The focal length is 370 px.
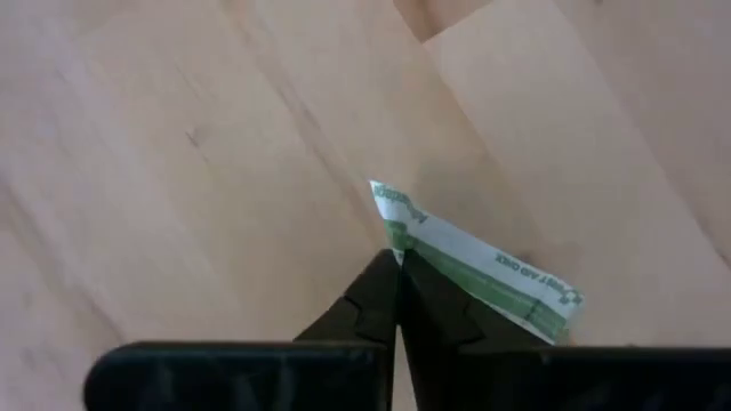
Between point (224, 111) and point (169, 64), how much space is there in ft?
0.062

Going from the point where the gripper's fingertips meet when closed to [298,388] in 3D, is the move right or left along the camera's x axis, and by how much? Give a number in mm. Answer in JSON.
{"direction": "left", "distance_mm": 17}

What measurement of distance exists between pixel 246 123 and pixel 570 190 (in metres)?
0.091

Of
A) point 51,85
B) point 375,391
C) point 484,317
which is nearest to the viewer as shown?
point 375,391

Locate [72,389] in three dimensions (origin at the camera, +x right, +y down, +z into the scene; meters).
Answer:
(-0.079, 0.049, 0.098)

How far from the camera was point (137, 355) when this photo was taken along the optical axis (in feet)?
0.113

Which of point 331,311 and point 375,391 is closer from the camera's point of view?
point 375,391

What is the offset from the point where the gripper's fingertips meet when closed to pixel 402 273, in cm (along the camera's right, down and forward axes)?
(-0.2, -0.3, -1.9)

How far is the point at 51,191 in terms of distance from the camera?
0.094 m

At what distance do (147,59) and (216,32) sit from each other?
0.77 inches

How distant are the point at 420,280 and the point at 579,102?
6.9cm

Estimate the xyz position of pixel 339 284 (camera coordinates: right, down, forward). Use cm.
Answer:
(-0.8, 2.1, 10.1)

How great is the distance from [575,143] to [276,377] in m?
0.102

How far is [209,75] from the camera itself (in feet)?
0.322

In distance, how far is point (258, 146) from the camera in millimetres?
99

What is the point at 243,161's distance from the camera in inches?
3.90

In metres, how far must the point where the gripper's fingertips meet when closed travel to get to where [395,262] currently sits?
0.015

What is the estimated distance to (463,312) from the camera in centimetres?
6.8

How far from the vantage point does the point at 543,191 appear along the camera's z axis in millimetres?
103

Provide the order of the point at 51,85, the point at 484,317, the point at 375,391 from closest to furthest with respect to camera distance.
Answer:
the point at 375,391 → the point at 484,317 → the point at 51,85

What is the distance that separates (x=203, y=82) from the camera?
3.86 inches

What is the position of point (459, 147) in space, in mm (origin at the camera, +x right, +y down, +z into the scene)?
(25, -17, 102)

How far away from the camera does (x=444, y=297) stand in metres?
0.075

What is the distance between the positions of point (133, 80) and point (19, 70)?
0.026 meters

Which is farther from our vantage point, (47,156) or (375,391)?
(47,156)

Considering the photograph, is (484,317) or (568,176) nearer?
(484,317)
